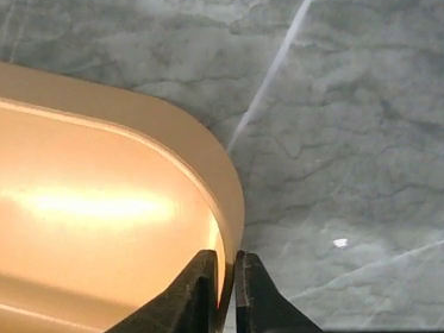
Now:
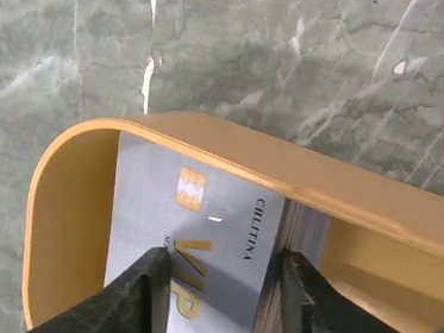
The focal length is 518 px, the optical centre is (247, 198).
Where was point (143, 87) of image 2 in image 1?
out of view
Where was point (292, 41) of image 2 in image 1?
out of view
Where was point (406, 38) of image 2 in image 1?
out of view
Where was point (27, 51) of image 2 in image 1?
out of view
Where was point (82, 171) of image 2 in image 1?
out of view
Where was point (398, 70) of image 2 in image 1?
out of view
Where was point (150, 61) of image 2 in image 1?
out of view
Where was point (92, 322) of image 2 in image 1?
on the gripper
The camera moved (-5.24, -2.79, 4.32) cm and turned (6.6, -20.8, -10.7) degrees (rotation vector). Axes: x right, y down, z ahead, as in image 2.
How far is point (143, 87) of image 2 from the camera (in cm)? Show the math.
In image 1: out of view, so can't triangulate
Depth ≈ 18.0 cm
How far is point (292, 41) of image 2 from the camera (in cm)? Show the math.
In image 1: out of view, so can't triangulate
Depth ≈ 15.0 cm
